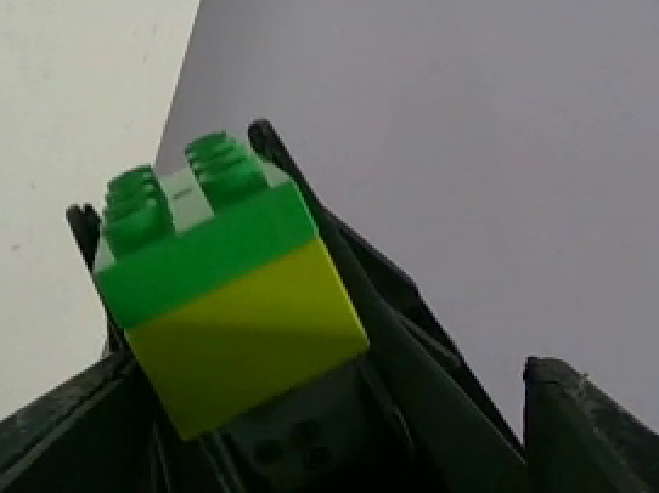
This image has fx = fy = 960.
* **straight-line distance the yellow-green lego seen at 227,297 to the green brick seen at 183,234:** 11 mm
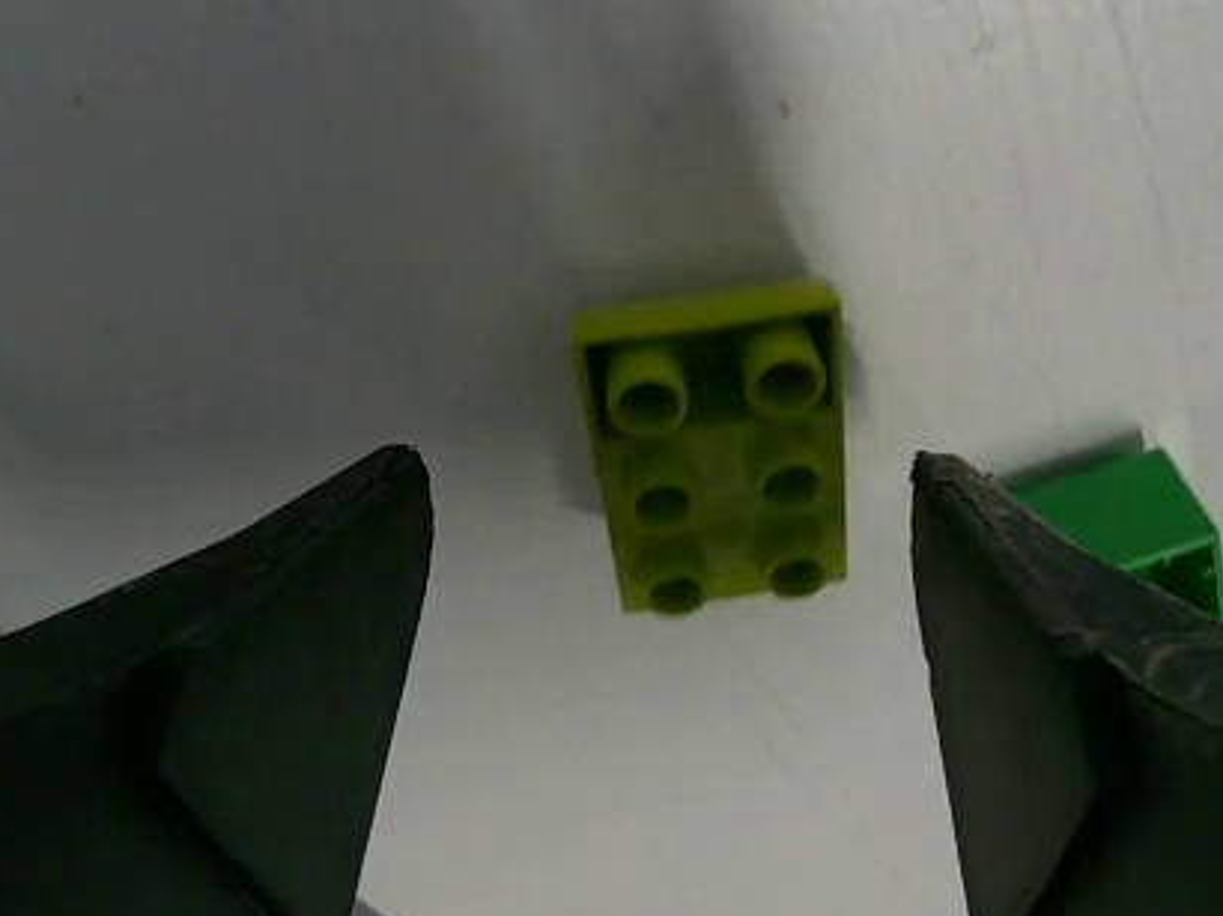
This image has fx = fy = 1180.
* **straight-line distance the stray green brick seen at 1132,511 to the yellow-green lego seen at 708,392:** 70 mm
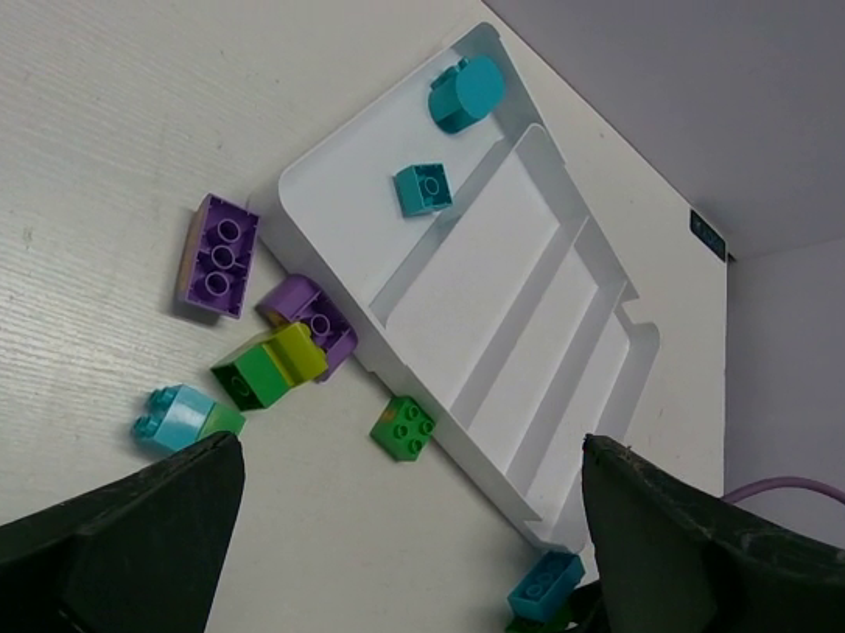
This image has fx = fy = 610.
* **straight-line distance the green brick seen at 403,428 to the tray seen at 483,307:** 139 mm
